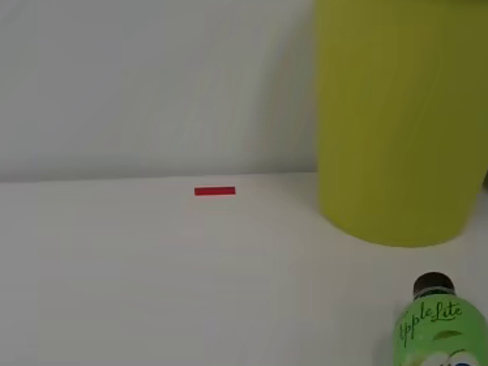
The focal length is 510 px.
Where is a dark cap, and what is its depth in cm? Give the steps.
Location: (427, 282)
Endpoints: (413, 286), (451, 281)
Apparent span = √((451 − 413)² + (286 − 281)²) = 38 px
Actual span ≈ 2.7 cm
Depth = focal length × actual span ÷ apparent span = 510 × 2.7 ÷ 38 = 36.2 cm
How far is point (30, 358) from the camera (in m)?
0.369
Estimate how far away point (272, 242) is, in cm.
50.0
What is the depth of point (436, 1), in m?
0.351
